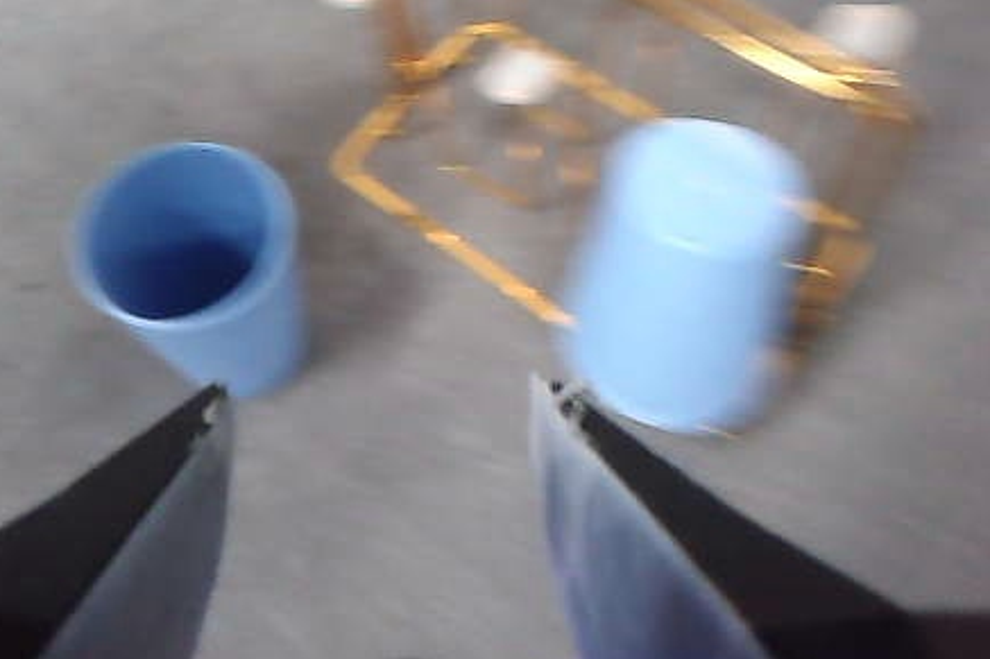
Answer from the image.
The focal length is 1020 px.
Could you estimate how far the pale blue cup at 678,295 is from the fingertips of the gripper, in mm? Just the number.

238

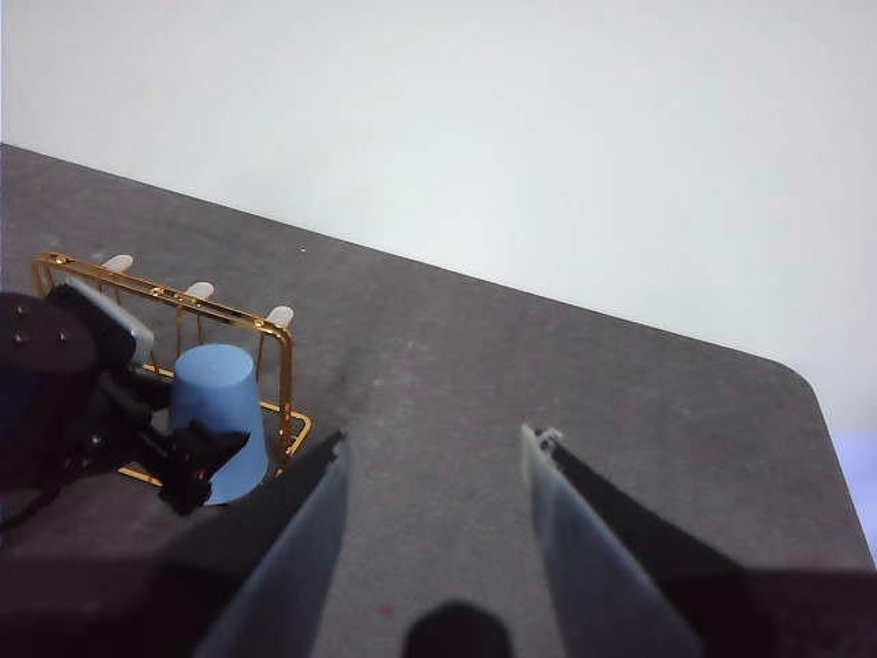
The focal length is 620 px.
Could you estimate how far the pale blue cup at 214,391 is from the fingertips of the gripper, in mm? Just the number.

378

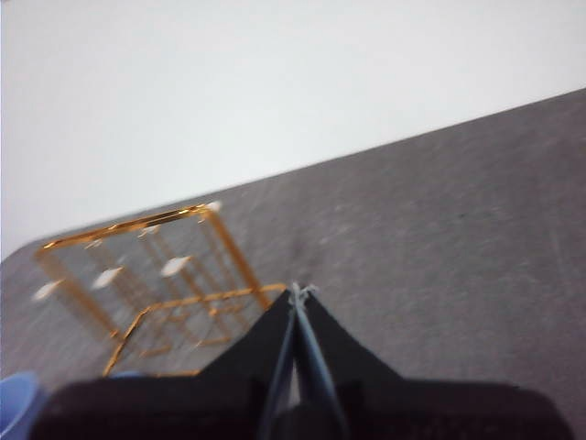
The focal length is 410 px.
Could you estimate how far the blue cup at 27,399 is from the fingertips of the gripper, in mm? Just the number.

359

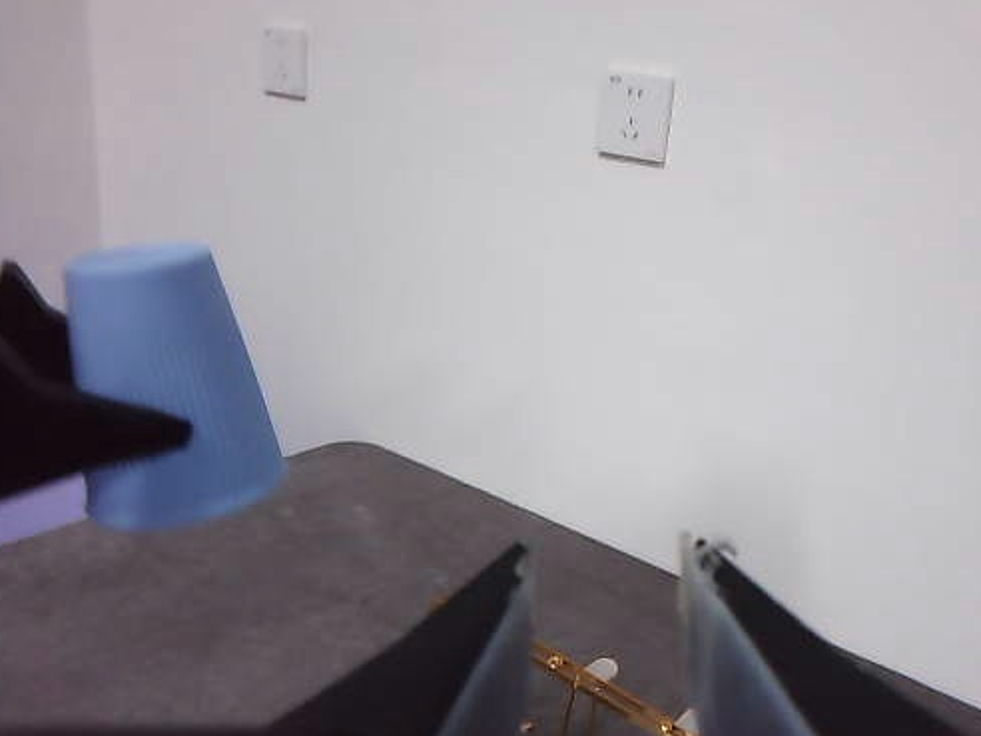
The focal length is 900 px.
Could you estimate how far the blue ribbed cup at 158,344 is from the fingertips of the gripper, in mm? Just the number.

255

